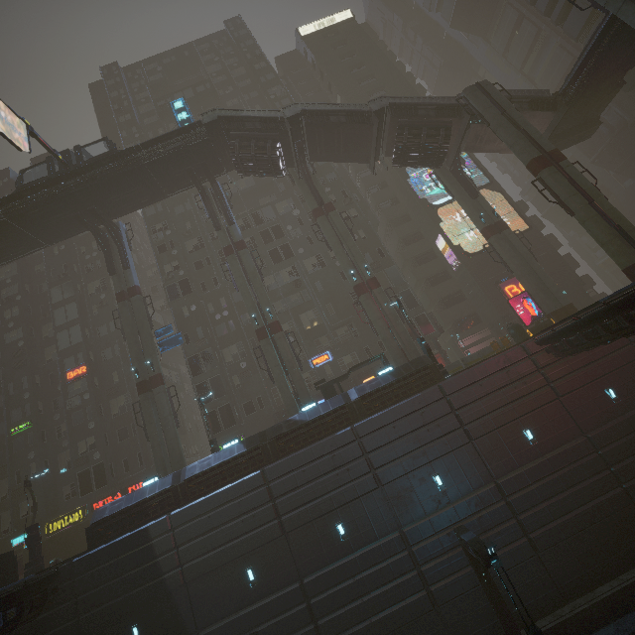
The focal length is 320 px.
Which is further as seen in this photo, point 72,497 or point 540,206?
point 540,206

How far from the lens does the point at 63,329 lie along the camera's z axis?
3469 cm

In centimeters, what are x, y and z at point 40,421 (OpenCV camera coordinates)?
(-2787, 1042, 3191)

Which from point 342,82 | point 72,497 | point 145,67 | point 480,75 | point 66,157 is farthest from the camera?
point 480,75

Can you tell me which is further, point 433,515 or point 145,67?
point 145,67

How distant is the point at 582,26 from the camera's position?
34.8m

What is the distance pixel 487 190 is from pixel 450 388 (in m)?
27.5

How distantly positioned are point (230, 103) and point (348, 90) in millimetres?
17361

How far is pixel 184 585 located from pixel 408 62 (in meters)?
94.9

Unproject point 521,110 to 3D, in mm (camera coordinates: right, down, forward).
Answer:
(16195, -16432, 25219)

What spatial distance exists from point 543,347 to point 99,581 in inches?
1163

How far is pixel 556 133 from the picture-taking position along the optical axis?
27359 mm

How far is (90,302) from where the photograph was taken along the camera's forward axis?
3734cm

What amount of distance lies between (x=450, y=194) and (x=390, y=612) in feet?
103

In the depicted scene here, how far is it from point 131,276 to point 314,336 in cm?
1841

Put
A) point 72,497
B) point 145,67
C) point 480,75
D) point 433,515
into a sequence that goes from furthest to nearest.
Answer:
point 480,75 > point 145,67 > point 72,497 > point 433,515

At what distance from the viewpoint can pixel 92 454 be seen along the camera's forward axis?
29859mm

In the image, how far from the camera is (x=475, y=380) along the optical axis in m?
19.8

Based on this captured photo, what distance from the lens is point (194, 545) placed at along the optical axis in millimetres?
18016

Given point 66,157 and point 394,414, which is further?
point 66,157

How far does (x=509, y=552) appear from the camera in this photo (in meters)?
16.7

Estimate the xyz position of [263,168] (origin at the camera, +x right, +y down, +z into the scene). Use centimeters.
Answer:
(-489, -1350, 2870)

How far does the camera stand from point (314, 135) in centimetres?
2806
